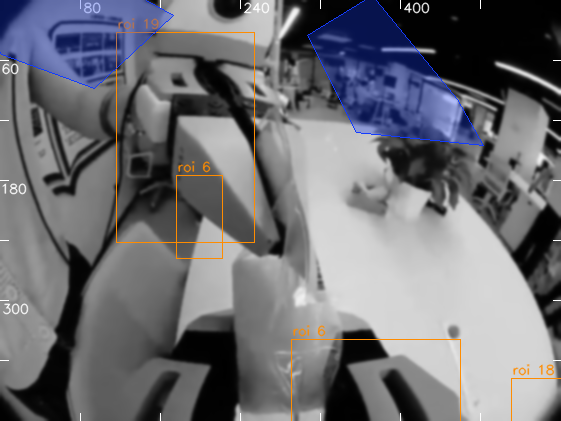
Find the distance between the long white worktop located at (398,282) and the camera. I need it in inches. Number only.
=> 17.3
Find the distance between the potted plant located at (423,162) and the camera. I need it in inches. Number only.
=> 18.9
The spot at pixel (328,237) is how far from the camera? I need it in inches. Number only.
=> 22.2
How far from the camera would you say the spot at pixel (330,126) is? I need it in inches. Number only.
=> 60.4
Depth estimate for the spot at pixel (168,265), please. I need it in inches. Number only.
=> 15.9
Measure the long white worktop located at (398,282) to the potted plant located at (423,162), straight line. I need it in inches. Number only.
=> 13.1
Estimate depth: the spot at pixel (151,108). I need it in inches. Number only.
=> 2.7
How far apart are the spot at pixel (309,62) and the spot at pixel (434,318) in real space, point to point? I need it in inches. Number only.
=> 253.0
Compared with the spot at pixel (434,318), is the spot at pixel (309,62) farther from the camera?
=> Yep
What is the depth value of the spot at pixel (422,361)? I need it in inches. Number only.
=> 10.8
